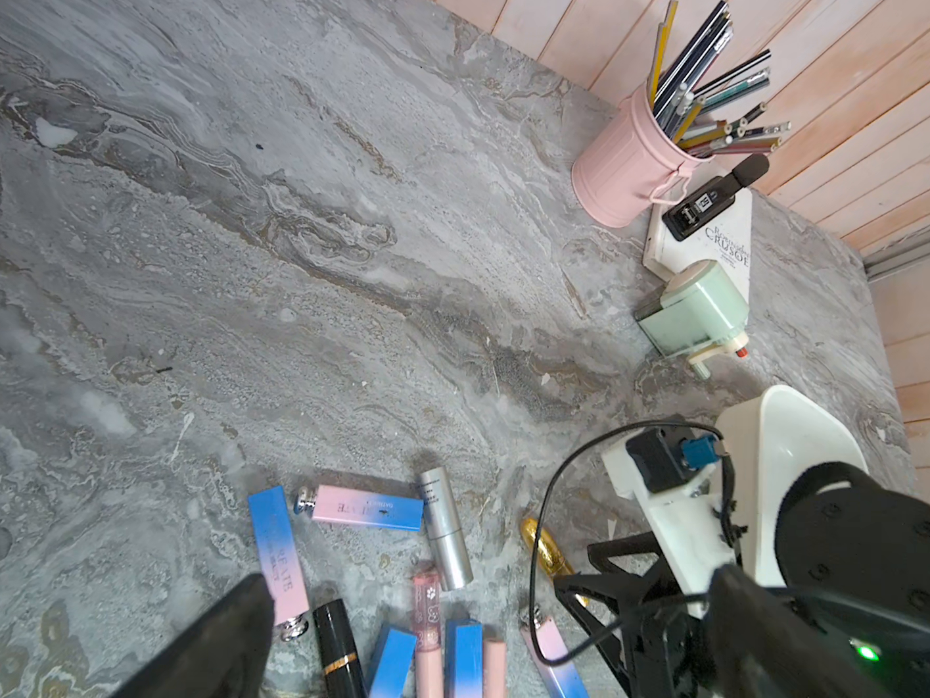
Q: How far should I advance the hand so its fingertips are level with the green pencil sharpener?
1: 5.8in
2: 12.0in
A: 2
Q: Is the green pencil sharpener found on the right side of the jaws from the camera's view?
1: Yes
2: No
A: 1
